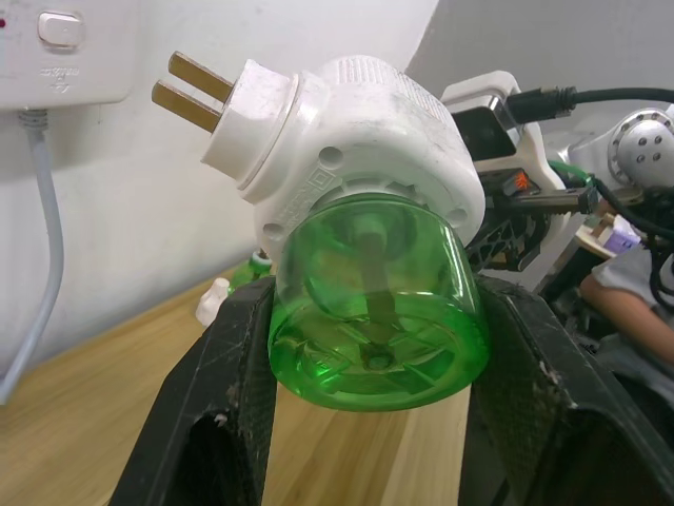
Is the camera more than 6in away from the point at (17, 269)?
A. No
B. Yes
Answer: B
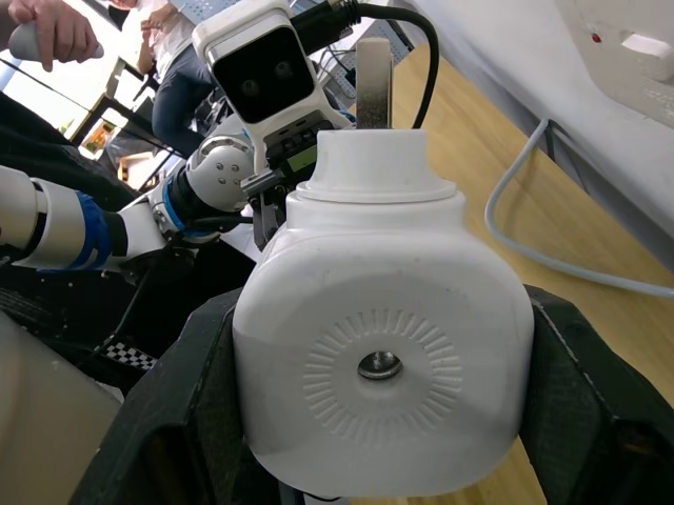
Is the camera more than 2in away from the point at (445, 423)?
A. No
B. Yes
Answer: B
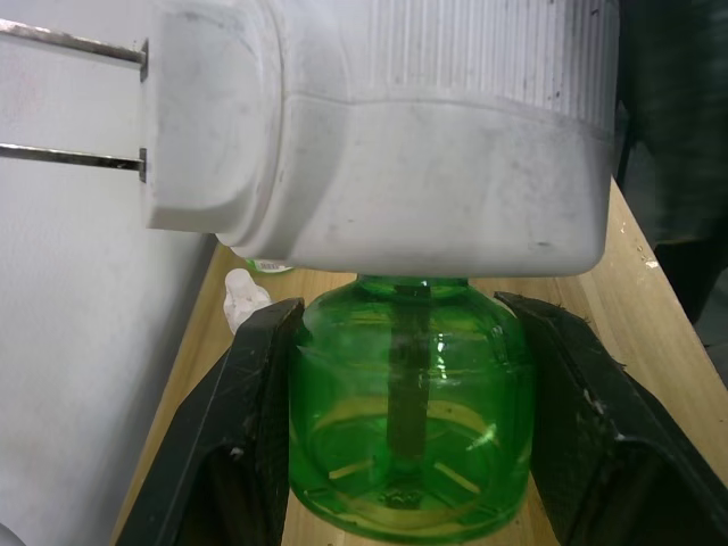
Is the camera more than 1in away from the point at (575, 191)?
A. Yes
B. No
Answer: A
